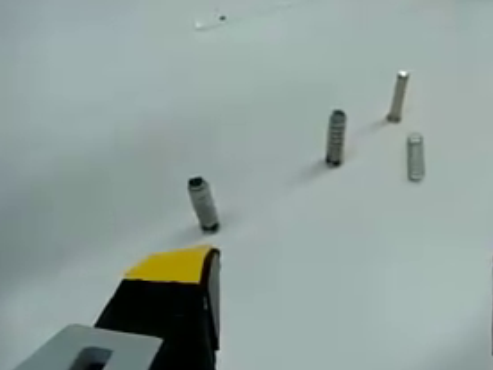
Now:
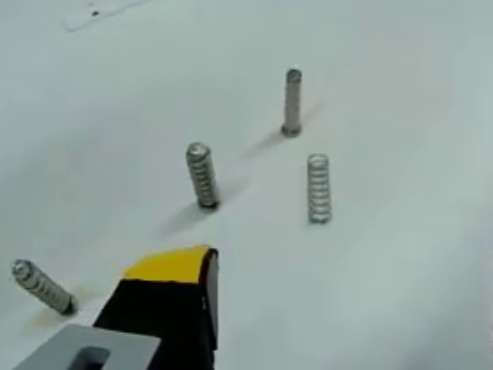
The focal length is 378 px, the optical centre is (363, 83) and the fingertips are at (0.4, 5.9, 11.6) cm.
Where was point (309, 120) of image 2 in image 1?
[407, 114]
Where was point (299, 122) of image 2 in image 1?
[400, 113]
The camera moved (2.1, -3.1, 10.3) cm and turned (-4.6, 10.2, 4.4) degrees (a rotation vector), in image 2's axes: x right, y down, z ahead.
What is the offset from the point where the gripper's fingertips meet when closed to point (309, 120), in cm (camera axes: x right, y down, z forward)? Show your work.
In image 1: (407, 114)
Lens distortion: small
With the camera's turn undone = (407, 114) rotated by (4.6, -10.2, -4.4) degrees = (341, 83)
Shift in y = 83 − 120 = -37 px
Pixels from centre = 83 − 83 = 0 px
Depth = (focal length × move down − pixels from centre × move ahead) ÷ shift = (378 × (-3.1) − 0 × 10.3) ÷ (-37) = (-1171.8 − 0) ÷ (-37) = -1171.8 ÷ (-37) = 31.7 cm
Right of the camera = (x − centre x) × depth ÷ focal length = (309 − 363) × 31.7 ÷ 378 = -4.5 cm
Down from the camera = (y − centre y) × depth ÷ focal length = (120 − 83) × 31.7 ÷ 378 = 3.1 cm
Offset = (right, down, depth) − fingertips = (-4.5, 3.1, 31.7) − (0.4, 5.9, 11.6) = (-4.9, -2.8, 20.1) cm
Would closing now pinch that exact spot? no
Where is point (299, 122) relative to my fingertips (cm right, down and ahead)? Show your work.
In image 1: (400, 113)
Lens distortion: small
With the camera's turn undone = (400, 113) rotated by (4.6, -10.2, -4.4) degrees = (334, 82)
Shift in y = 82 − 122 = -40 px
Pixels from centre = 82 − 83 = -1 px
Depth = (focal length × move down − pixels from centre × move ahead) ÷ shift = (378 × (-3.1) − (-1) × 10.3) ÷ (-40) = (-1171.8 − (-10.3)) ÷ (-40) = -1161.5 ÷ (-40) = 29.0 cm
Right of the camera = (x − centre x) × depth ÷ focal length = (299 − 363) × 29.0 ÷ 378 = -4.9 cm
Down from the camera = (y − centre y) × depth ÷ focal length = (122 − 83) × 29.0 ÷ 378 = 3.0 cm
Offset = (right, down, depth) − fingertips = (-4.9, 3.0, 29.0) − (0.4, 5.9, 11.6) = (-5.3, -2.9, 17.4) cm
Would closing now pinch that exact spot? no
